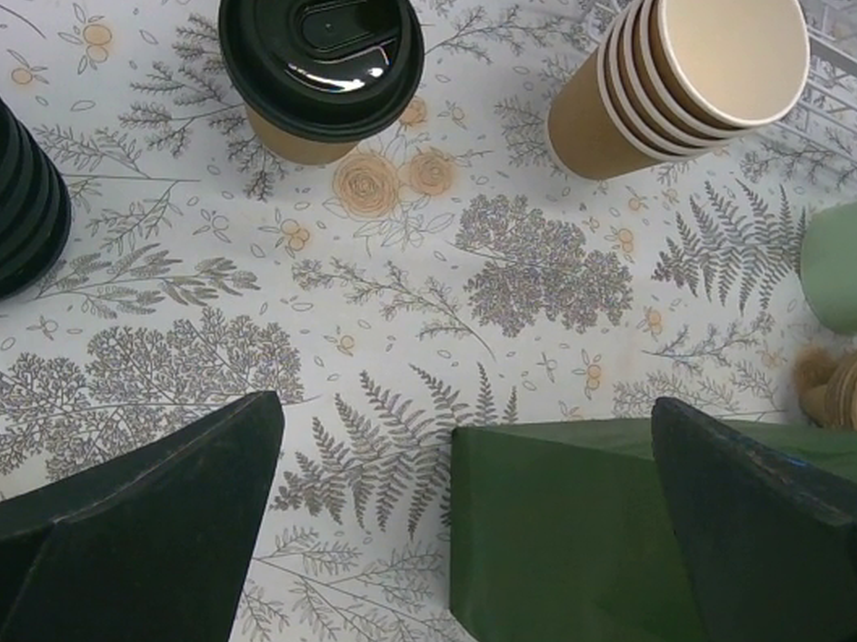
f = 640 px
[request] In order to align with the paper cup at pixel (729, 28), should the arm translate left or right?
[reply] right
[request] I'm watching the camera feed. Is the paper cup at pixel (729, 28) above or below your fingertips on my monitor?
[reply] above
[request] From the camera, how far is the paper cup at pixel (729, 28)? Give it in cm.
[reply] 29.5
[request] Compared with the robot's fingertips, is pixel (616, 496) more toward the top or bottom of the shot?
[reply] bottom
